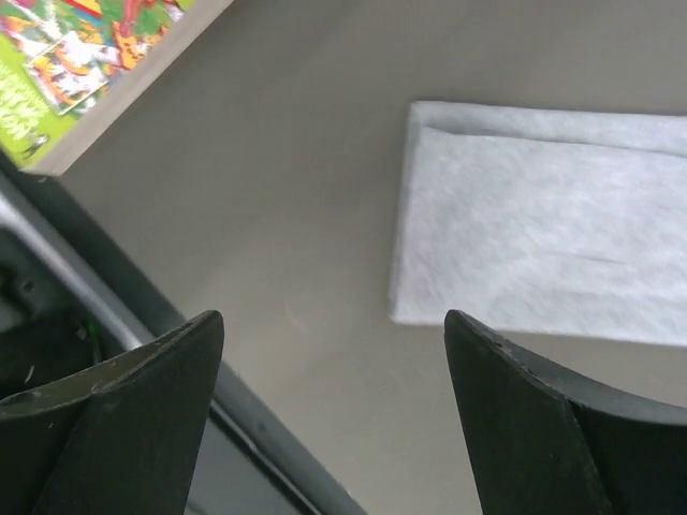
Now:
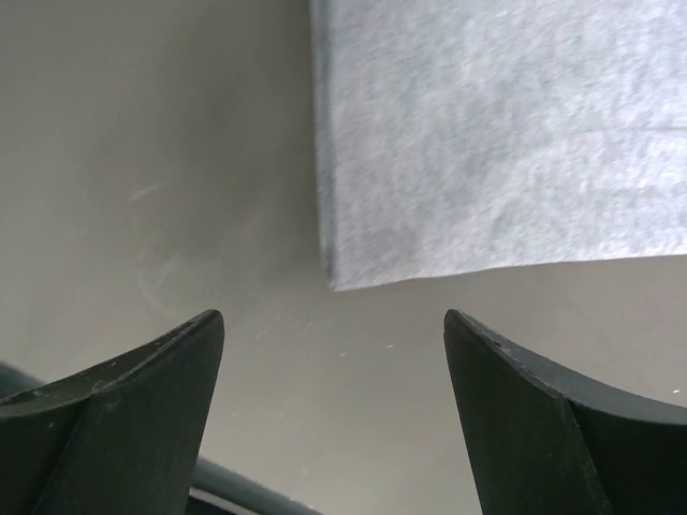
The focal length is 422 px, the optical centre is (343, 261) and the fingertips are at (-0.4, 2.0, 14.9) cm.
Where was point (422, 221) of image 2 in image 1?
[447, 290]
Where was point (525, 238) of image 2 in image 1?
[511, 313]
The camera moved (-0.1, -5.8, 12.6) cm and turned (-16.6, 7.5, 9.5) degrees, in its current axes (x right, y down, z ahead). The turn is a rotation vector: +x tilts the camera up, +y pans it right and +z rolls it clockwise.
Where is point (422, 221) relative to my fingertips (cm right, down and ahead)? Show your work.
Match in image 1: (447, 290)
Lens distortion: small
Corrected for the turn = (447, 290) rotated by (16.6, -7.5, -9.5) degrees = (385, 154)
Disparity in y = 154 − 221 = -67 px
Pixels from centre = 154 − 261 = -107 px
Depth = (focal length × move down − pixels from centre × move ahead) ÷ disparity = (422 × (-5.8) − (-107) × 12.6) ÷ (-67) = (-2447.6 − (-1348.2)) ÷ (-67) = -1099.4 ÷ (-67) = 16.4 cm
Right of the camera = (x − centre x) × depth ÷ focal length = (422 − 343) × 16.4 ÷ 422 = 3.1 cm
Down from the camera = (y − centre y) × depth ÷ focal length = (221 − 261) × 16.4 ÷ 422 = -1.6 cm
Offset = (right, down, depth) − fingertips = (3.1, -1.6, 16.4) − (-0.4, 2.0, 14.9) = (3.5, -3.6, 1.5) cm
Between the fingers? no
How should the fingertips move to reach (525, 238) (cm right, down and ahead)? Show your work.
Match in image 1: (511, 313)
Lens distortion: small
Corrected for the turn = (511, 313) rotated by (16.6, -7.5, -9.5) degrees = (448, 167)
Disparity in x = 448 − 525 = -77 px
Pixels from centre = 448 − 343 = 105 px
Depth = (focal length × move right − pixels from centre × move ahead) ÷ disparity = (422 × (-0.1) − 105 × 12.6) ÷ (-77) = (-42.2 − 1323) ÷ (-77) = -1365.2 ÷ (-77) = 17.7 cm
Right of the camera = (x − centre x) × depth ÷ focal length = (525 − 343) × 17.7 ÷ 422 = 7.6 cm
Down from the camera = (y − centre y) × depth ÷ focal length = (238 − 261) × 17.7 ÷ 422 = -1.0 cm
Offset = (right, down, depth) − fingertips = (7.6, -1.0, 17.7) − (-0.4, 2.0, 14.9) = (8.0, -3.0, 2.8) cm
Between the fingers? no
